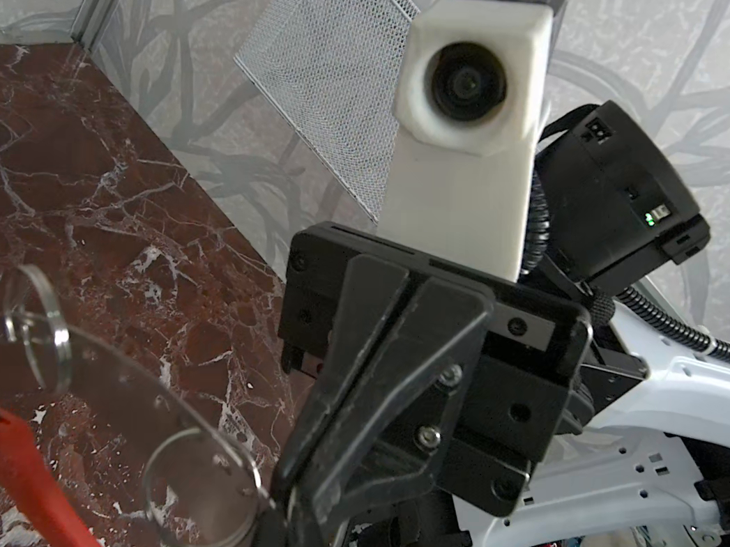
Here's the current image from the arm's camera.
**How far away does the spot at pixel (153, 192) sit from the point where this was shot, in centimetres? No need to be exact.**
The range from the camera to the spot at pixel (153, 192) is 61 centimetres.

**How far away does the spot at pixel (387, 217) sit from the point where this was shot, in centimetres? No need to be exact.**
The range from the camera to the spot at pixel (387, 217) is 17 centimetres.

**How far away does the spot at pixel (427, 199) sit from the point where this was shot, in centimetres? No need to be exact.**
The range from the camera to the spot at pixel (427, 199) is 16 centimetres.

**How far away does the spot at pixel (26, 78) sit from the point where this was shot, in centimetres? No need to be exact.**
The range from the camera to the spot at pixel (26, 78) is 54 centimetres.

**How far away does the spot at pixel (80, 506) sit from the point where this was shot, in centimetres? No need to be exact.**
The range from the camera to the spot at pixel (80, 506) is 35 centimetres.

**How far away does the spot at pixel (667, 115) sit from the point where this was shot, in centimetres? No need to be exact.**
The range from the camera to the spot at pixel (667, 115) is 61 centimetres.

